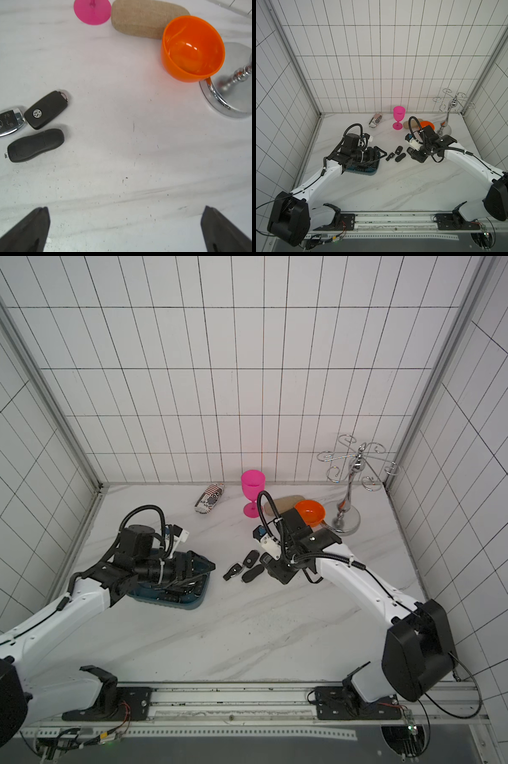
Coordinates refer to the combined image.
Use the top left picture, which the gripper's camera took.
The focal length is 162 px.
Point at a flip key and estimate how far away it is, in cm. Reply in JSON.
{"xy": [46, 111], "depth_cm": 28.7}
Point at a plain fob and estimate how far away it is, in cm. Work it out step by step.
Position in the image: (36, 144)
Endpoints: (32, 135), (39, 154)
Size in the image = sqrt((39 - 32)^2 + (154 - 135)^2) = 20 px
True size ≈ 3.2 cm
Depth = focal length * true size / size in the image = 162 * 3.2 / 20 = 25.9 cm
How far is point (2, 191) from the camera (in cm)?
26.4
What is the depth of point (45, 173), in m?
0.28
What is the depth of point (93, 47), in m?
0.34
